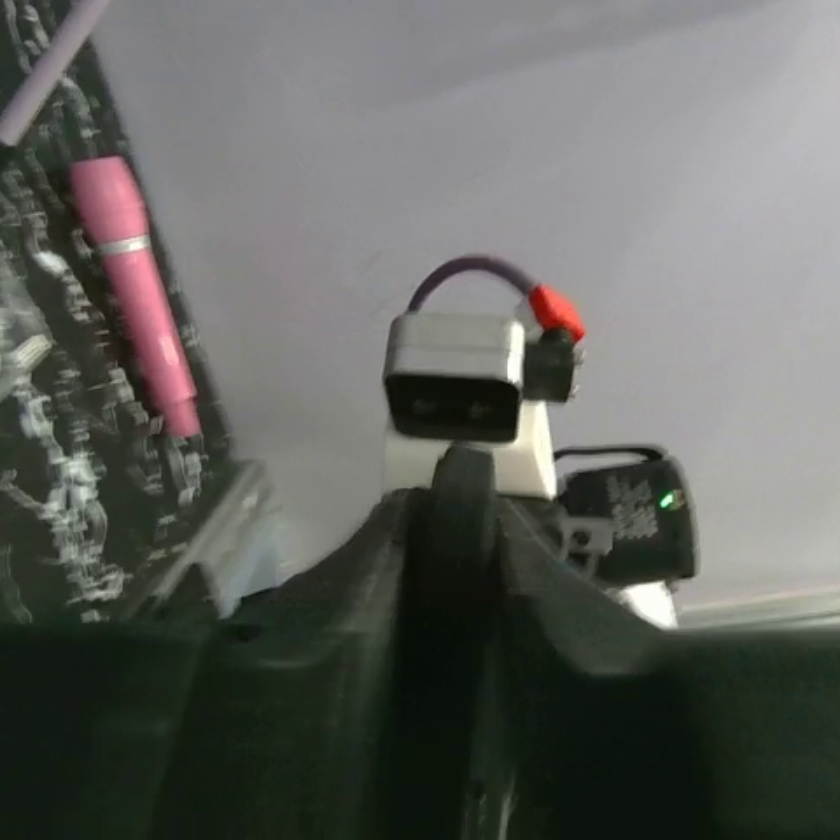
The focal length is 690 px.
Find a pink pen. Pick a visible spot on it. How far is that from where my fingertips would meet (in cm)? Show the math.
Where the fingertips would meet: at (451, 509), depth ≈ 14.9 cm
Pink pen: at (109, 200), depth ≈ 51.8 cm
Forward = object depth − fingertip depth = 51.8 − 14.9 = 36.9 cm
Right of the fingertips ≈ -26.5 cm
Down from the fingertips ≈ -19.0 cm
Total distance = √(forward² + right² + down²) = √(36.9² + (-26.5)² + (-19.0)²) = 49.2 cm
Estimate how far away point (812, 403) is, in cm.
71.8
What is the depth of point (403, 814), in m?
0.112
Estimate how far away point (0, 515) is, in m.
0.406
